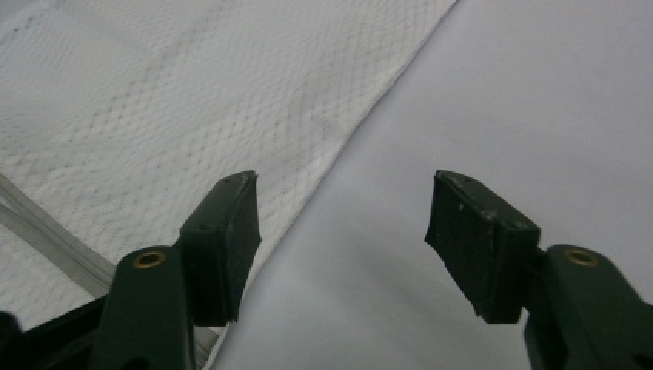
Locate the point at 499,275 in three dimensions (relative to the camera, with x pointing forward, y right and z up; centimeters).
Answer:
(7.1, 3.7, -1.9)

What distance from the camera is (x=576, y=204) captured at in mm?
139

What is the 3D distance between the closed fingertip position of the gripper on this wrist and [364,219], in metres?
0.036

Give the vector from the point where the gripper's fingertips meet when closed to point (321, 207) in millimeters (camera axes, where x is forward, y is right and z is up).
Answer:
(39, -11, -4)

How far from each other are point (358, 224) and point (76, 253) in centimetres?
13.1

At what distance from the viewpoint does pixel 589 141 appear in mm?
153

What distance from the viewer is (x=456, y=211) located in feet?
0.274

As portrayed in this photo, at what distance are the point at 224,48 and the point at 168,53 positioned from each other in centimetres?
3.8

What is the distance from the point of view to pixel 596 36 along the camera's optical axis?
0.184 metres

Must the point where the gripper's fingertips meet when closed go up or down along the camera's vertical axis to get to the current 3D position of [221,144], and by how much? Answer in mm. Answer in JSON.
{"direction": "up", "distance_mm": 28}

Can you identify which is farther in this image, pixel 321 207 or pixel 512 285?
pixel 321 207

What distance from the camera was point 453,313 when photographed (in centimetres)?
12.3

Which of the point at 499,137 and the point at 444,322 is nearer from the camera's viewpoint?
the point at 444,322

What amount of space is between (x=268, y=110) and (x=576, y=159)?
150 millimetres

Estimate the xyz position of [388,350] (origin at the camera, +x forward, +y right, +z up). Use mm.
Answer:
(120, 23, -60)

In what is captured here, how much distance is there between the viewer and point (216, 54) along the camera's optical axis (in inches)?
8.37

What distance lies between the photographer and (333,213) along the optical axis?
150mm

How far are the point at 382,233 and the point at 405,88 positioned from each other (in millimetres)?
85

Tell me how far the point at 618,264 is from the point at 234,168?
0.540 feet

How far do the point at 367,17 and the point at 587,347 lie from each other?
20.6cm

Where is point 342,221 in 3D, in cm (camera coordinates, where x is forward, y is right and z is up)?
(14.7, 0.7, -1.6)

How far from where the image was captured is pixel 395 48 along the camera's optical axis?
7.49 inches

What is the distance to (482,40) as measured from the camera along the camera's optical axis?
193 mm

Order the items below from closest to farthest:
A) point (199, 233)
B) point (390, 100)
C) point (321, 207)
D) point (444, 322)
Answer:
1. point (199, 233)
2. point (444, 322)
3. point (321, 207)
4. point (390, 100)

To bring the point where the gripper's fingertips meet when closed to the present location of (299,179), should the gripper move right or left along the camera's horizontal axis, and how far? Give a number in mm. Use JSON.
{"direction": "left", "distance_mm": 21}

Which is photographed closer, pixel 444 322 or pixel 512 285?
pixel 512 285

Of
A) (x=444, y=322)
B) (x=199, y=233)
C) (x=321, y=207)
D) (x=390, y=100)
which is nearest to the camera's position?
(x=199, y=233)
